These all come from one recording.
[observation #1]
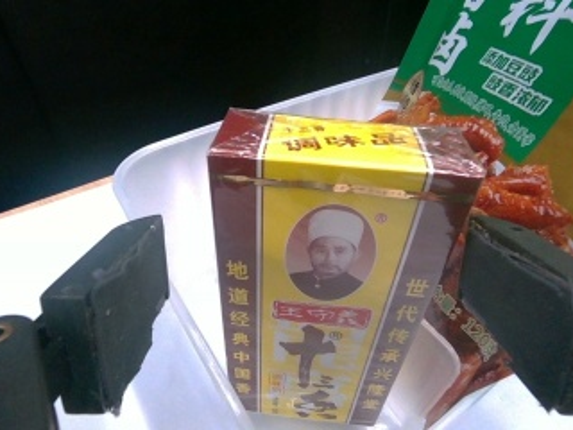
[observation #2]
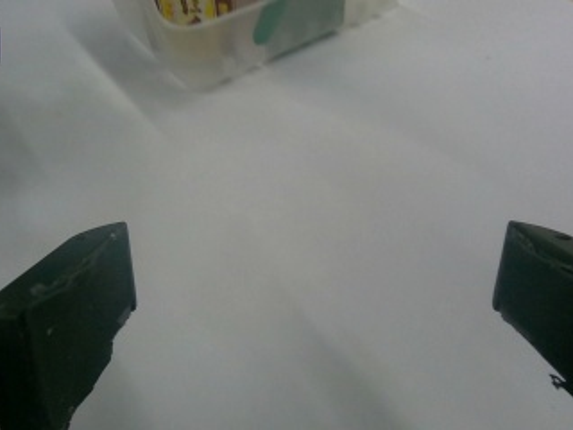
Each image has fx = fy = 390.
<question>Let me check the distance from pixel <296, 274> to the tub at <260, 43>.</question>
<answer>17.2 cm</answer>
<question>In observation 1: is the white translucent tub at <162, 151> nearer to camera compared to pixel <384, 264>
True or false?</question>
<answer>false</answer>
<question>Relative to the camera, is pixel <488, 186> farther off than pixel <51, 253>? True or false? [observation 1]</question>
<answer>false</answer>
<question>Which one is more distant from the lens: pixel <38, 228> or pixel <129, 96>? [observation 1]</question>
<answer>pixel <129, 96></answer>
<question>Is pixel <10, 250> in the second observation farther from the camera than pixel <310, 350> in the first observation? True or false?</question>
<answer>true</answer>
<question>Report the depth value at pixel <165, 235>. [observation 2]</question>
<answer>20.0 cm</answer>
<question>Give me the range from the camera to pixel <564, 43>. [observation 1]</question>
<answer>12.9 cm</answer>
